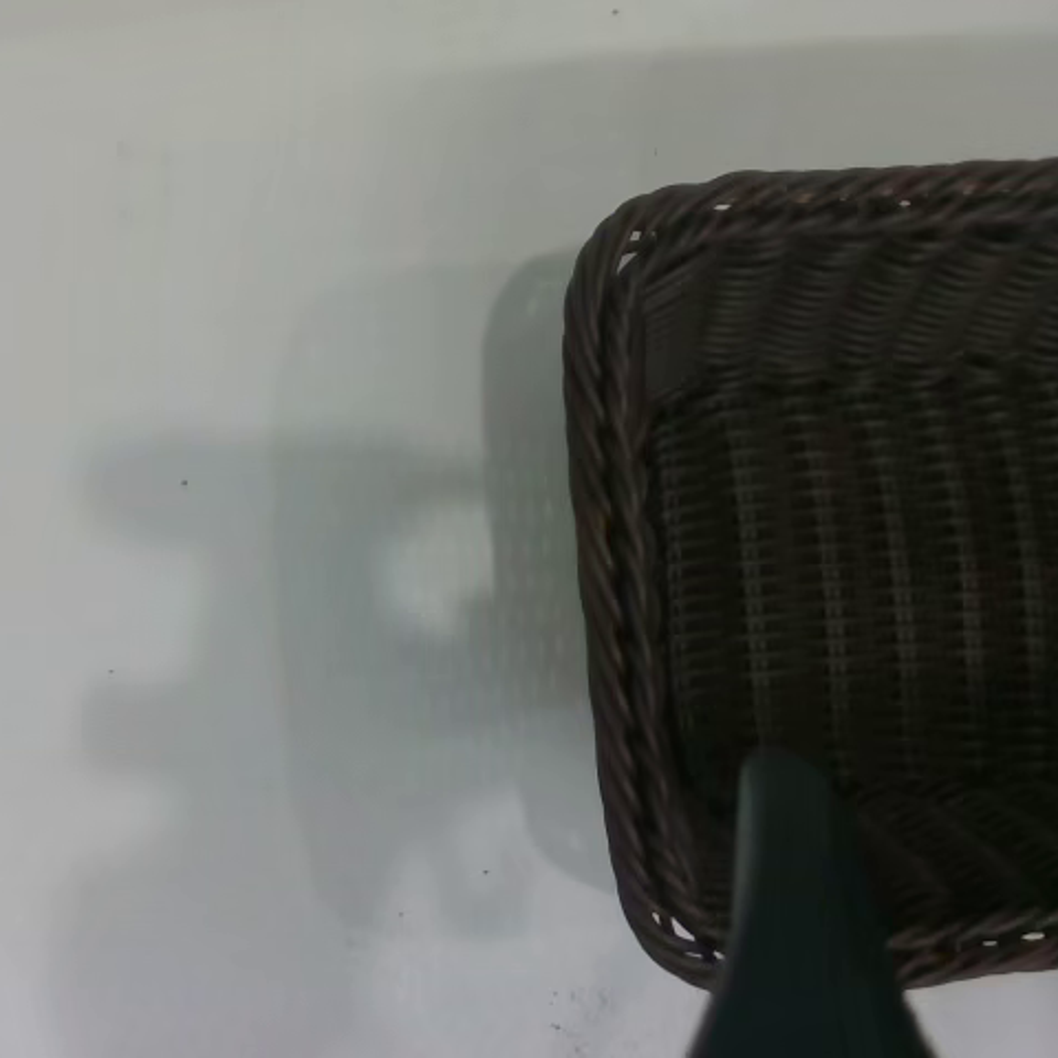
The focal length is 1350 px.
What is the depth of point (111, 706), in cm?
39.8
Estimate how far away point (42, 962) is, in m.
0.393
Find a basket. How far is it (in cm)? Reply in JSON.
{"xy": [904, 419], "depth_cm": 42.5}
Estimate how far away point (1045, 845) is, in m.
0.373
